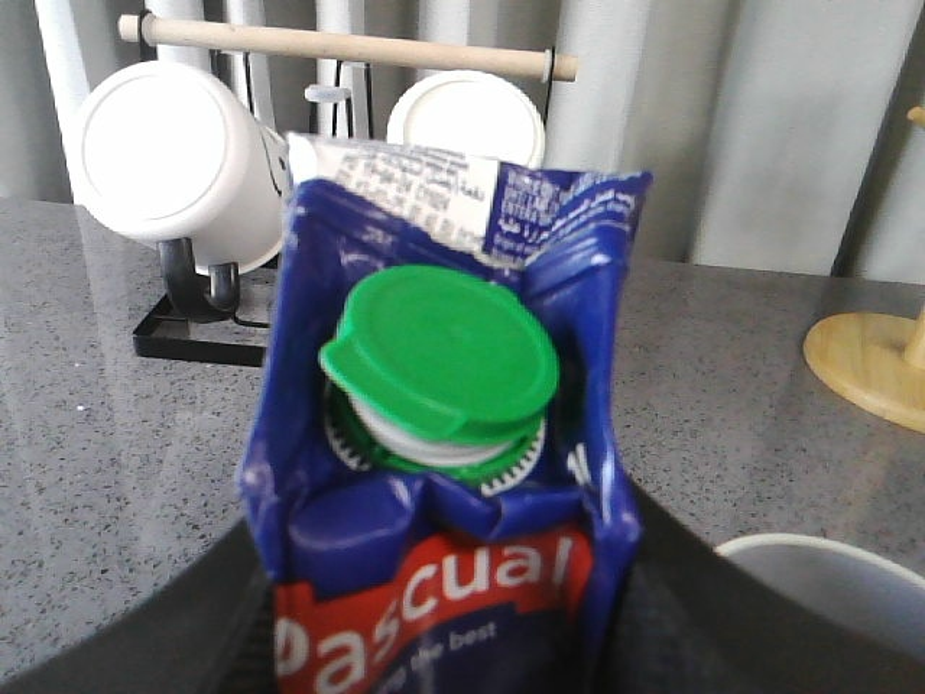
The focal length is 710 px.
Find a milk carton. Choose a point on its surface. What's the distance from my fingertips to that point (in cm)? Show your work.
Where the fingertips would meet: pixel (460, 520), depth ≈ 11.6 cm
Milk carton: pixel (450, 479), depth ≈ 8.9 cm
Ahead = object depth − fingertip depth = 8.9 − 11.6 = -2.7 cm
Right of the fingertips ≈ -0.1 cm
Down from the fingertips ≈ -1.3 cm
Total distance = √(ahead² + right² + down²) = √((-2.7)² + (-0.1)² + (-1.3)²) = 3.0 cm
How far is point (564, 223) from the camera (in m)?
0.121
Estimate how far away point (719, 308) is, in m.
0.518
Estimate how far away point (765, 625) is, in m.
0.065
